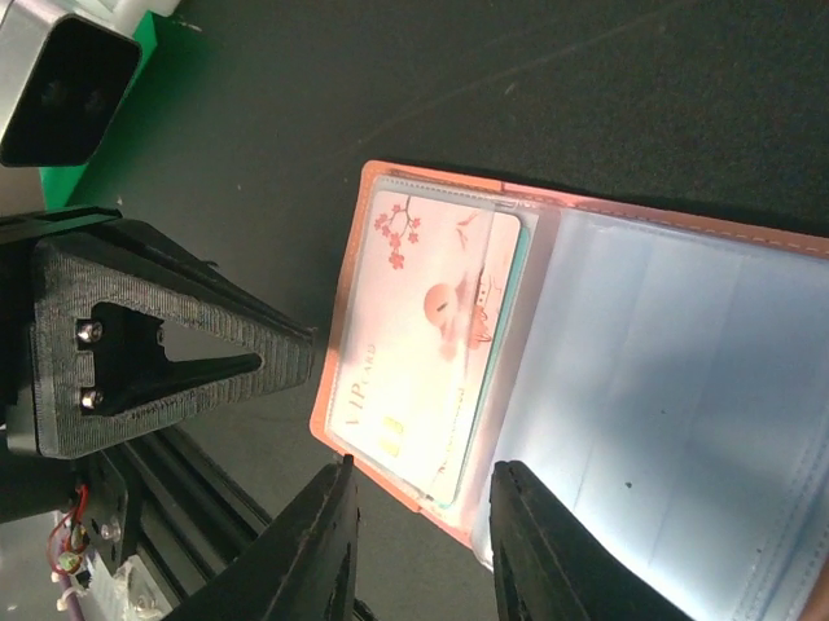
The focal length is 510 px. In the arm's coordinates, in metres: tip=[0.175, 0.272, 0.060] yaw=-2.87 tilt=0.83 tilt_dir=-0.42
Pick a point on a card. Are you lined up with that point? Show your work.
Card: pixel (435, 258)
Spot straight below the gripper: (540, 445)
Offset right in the picture ≈ -0.031 m
Offset up in the picture ≈ 0.051 m
Picture right, in the arm's axes = (cos(yaw), sin(yaw)) = (cos(-2.87), sin(-2.87)) = (-0.963, -0.268)
Picture up, in the arm's axes = (-sin(yaw), cos(yaw)) = (0.268, -0.963)
Move = offset right × picture right + offset up × picture up = -0.031 × (-0.963, -0.268) + 0.051 × (0.268, -0.963) = (0.044, -0.041) m
New position = tip + move = (0.175, 0.272) + (0.044, -0.041) = (0.219, 0.231) m
Length of the move = √(0.044² + (-0.041)²) = 0.060 m
Lined up (within 0.02 m)? 0.060 ≥ 0.02, so no
